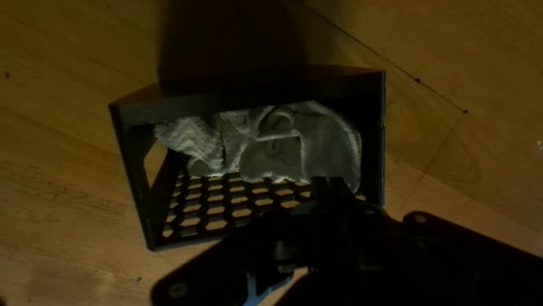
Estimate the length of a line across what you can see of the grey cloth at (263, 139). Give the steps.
Actual span ~ 12.6 cm
Edge pixels: (153, 129), (361, 149)
Span in pixels = sqrt((361 - 153)**2 + (149 - 129)**2) = 209 px
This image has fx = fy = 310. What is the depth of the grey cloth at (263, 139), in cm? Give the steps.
Depth = focal length * actual span / span in pixels = 310 * 12.6 / 209 = 18.7 cm
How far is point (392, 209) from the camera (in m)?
0.346
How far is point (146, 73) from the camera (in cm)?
26.0
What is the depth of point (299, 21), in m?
0.268
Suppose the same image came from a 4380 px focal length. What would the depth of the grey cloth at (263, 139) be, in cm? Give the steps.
Depth = focal length * actual span / span in pixels = 4380 * 12.6 / 209 = 264.1 cm
